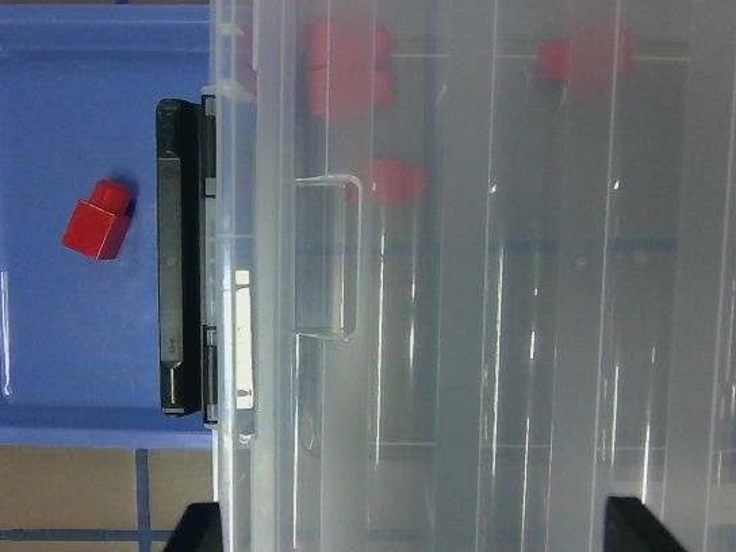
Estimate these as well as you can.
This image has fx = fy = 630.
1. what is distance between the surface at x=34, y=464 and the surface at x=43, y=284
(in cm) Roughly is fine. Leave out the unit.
15
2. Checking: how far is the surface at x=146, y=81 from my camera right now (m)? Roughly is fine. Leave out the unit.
0.49
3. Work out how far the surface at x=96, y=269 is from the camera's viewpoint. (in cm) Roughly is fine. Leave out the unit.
50
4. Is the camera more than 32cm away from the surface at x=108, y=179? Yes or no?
Yes
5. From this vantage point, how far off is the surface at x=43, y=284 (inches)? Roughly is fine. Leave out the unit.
20
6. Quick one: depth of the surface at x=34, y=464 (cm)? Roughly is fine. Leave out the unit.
51
